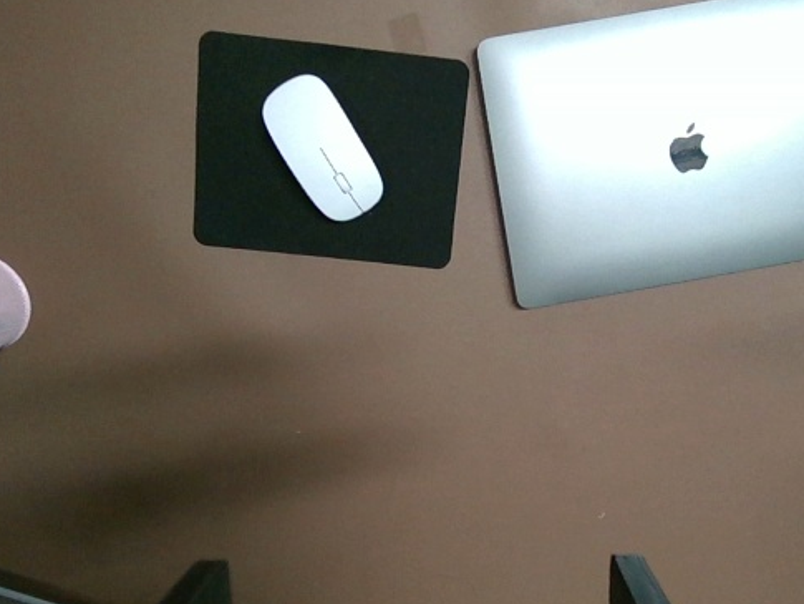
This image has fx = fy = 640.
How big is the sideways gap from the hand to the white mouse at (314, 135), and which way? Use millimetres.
102mm to the left
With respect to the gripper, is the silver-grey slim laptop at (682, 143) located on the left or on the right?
right
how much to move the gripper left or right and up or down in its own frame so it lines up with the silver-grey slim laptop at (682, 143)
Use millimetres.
181mm to the right and 177mm up
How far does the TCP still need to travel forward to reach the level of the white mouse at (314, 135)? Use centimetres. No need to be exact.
about 33cm
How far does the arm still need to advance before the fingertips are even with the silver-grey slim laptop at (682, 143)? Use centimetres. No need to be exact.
about 36cm
